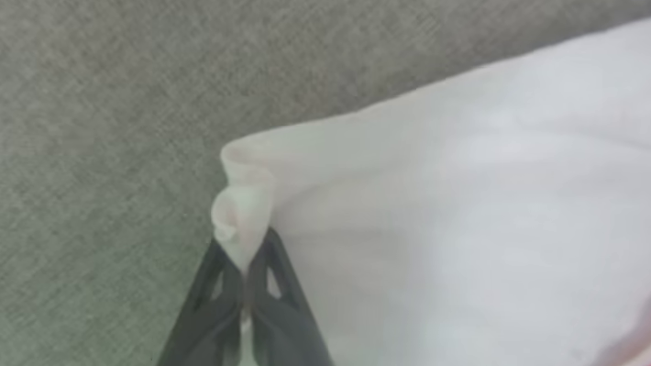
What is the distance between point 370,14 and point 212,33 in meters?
0.035

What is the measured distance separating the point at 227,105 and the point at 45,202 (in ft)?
0.160

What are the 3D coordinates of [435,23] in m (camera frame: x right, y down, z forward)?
(0.024, -0.035, 0.103)

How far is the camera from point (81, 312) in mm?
101

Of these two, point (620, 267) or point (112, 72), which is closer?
point (112, 72)

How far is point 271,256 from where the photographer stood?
0.095 meters

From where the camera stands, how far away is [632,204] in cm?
11.5

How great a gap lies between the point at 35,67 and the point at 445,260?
0.105 m

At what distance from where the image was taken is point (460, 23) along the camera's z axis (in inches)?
4.09

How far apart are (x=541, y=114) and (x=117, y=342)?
0.372 feet

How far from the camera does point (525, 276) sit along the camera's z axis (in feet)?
0.372

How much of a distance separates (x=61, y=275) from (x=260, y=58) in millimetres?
70

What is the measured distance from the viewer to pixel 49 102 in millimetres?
95

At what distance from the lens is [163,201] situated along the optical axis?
0.330 feet

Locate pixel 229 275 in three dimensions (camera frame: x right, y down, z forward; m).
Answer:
(-0.019, 0.018, 0.087)

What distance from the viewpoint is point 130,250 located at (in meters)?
0.101

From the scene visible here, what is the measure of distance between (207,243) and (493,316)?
7.2 centimetres

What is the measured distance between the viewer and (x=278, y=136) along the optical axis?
0.101m

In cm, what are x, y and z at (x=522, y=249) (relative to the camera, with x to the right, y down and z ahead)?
(4.7, 1.6, 11.3)
